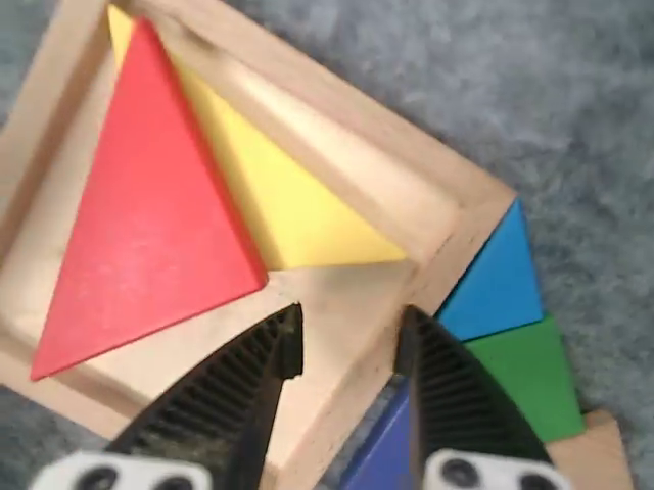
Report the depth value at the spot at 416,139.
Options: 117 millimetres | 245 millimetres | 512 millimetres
117 millimetres
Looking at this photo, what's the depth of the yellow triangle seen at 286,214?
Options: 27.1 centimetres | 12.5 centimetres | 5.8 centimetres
12.5 centimetres
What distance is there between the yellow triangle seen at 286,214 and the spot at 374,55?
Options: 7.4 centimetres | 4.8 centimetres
4.8 centimetres
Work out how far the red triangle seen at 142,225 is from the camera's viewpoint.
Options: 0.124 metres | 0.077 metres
0.124 metres
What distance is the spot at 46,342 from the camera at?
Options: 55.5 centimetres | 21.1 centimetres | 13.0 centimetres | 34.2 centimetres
13.0 centimetres
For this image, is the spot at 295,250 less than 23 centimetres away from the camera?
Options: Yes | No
Yes
